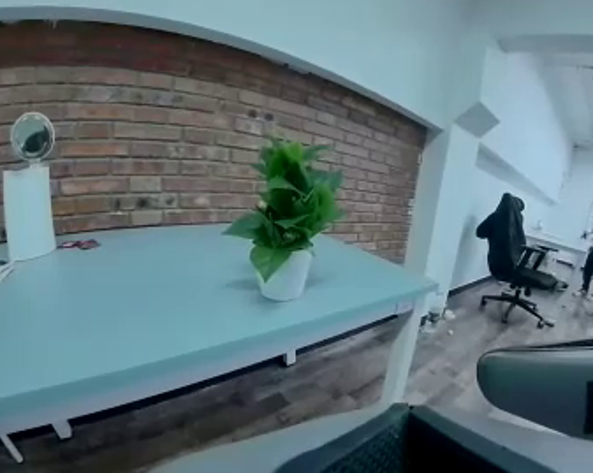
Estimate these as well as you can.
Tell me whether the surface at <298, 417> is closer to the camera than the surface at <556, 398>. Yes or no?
No

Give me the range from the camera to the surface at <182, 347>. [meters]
0.337 m

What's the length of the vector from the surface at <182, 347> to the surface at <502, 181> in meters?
3.150 m

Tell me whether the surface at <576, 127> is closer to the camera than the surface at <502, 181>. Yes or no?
No

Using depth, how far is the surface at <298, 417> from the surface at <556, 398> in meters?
1.186 m

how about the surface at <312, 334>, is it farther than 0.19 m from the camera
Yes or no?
Yes

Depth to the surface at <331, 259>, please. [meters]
0.735 m

